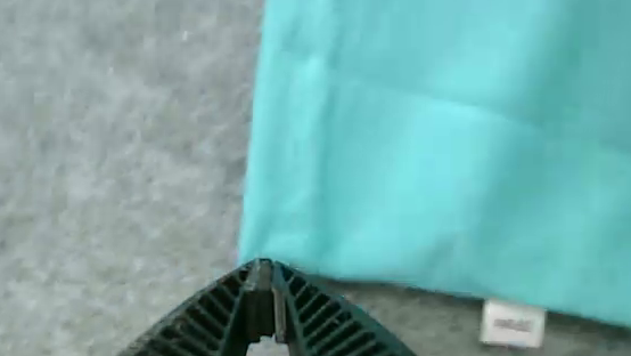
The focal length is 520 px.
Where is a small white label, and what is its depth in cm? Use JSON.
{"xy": [513, 323], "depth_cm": 12.8}
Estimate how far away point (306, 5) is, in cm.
12.6
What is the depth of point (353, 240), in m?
0.124
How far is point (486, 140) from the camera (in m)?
0.123
